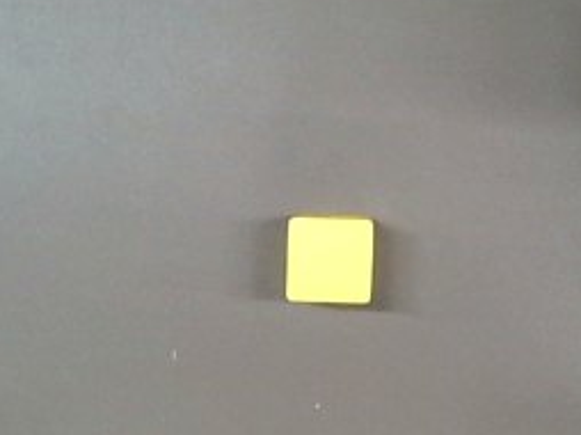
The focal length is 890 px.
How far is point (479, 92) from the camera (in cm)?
55.8
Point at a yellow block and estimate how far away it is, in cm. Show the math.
Location: (330, 250)
Endpoints: (286, 258), (371, 262)
Size in pixels = √((371 − 286)² + (262 − 258)²) = 85 px
Real size ≈ 4.9 cm
Depth = focal length × real size ÷ size in pixels = 890 × 4.9 ÷ 85 = 51.3 cm
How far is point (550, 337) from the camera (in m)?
0.57
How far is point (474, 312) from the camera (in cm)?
57.0
